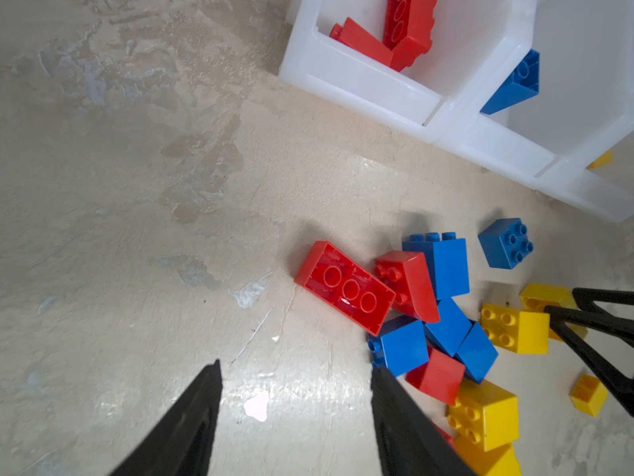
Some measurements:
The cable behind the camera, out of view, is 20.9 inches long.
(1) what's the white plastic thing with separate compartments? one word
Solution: Bin
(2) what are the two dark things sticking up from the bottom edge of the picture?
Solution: Gripper fingers
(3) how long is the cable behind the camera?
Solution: 20.9 inches
(4) Camera distance of point (384,240)? Answer in centimetres. Number only.
Solution: 21.8
(5) distance camera point (609,409)
Answer in centimetres. Number only.
Solution: 33.0
(6) Distance of point (119,169) from the lens? Answer in centimetres. Number only.
Solution: 14.6
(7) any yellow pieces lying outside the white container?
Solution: Yes, there are several yellow pieces on the right side.
(8) is point (447,428) more distant from the lens than the long red brick @ (343,288)
Solution: yes
